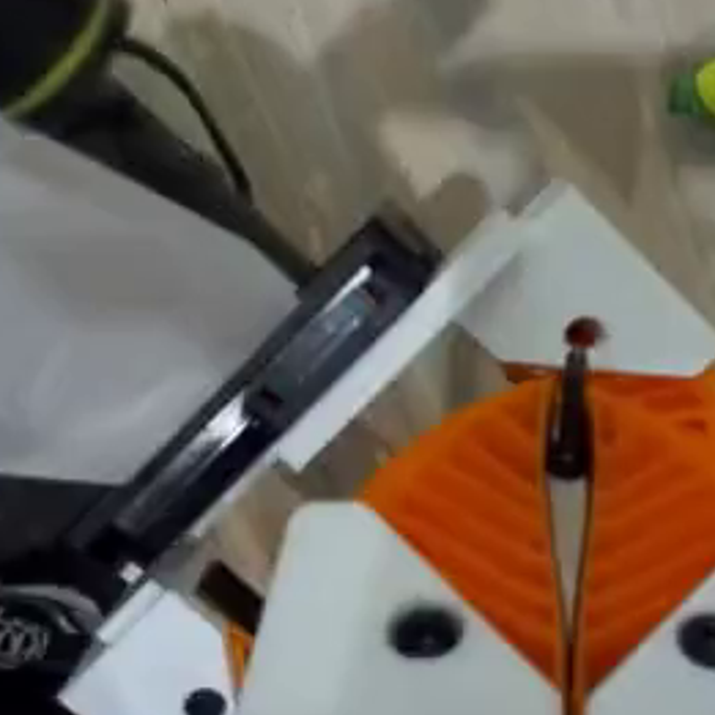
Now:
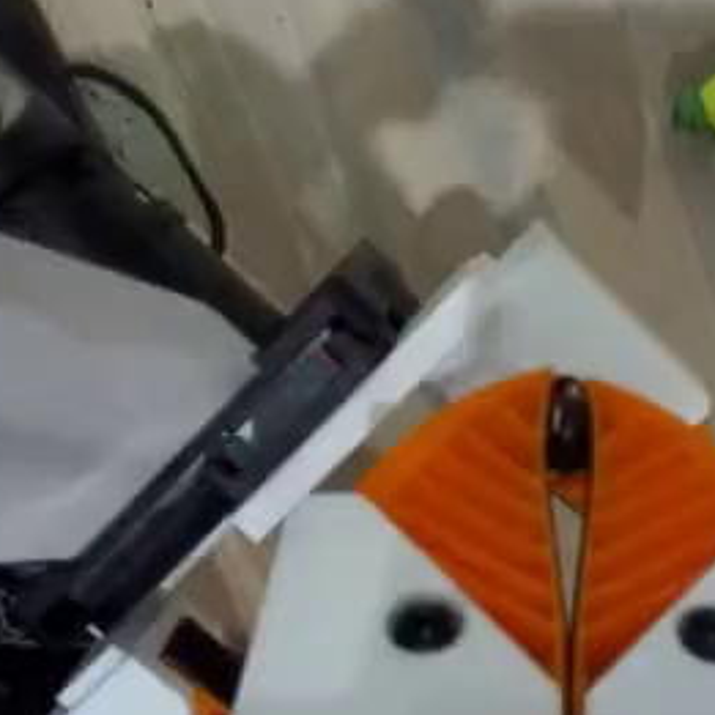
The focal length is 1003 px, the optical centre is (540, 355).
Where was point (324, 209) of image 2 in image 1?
[332, 192]
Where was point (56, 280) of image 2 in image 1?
[126, 204]
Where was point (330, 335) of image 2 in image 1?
[368, 273]
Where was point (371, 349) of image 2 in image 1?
[406, 287]
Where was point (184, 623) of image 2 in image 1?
[216, 564]
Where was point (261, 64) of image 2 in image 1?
[273, 53]
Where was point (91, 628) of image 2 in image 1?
[131, 565]
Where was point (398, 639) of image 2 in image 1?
on the gripper
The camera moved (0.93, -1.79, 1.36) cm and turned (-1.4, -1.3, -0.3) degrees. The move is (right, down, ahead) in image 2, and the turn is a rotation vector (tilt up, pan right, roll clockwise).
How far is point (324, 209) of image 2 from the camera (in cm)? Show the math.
Match in image 1: (332, 192)
Lens distortion: small
With the camera's turn undone = (332, 192) rotated by (1.4, 1.3, 0.3) degrees = (356, 166)
Disparity in y = 166 − 209 = -43 px
Pixels from centre = 166 − 355 = -189 px
Depth = (focal length × move down − pixels from centre × move ahead) ÷ disparity = (1003 × (-1.79) − (-189) × 1.36) ÷ (-43) = (-1795.37 − (-257.04)) ÷ (-43) = -1538.33 ÷ (-43) = 35.8 cm
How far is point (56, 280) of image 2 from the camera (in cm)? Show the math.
Match in image 1: (126, 204)
Lens distortion: small
With the camera's turn undone = (126, 204) rotated by (1.4, 1.3, 0.3) degrees = (152, 178)
Disparity in y = 178 − 280 = -102 px
Pixels from centre = 178 − 355 = -177 px
Depth = (focal length × move down − pixels from centre × move ahead) ÷ disparity = (1003 × (-1.79) − (-177) × 1.36) ÷ (-102) = (-1795.37 − (-240.72)) ÷ (-102) = -1554.65 ÷ (-102) = 15.2 cm
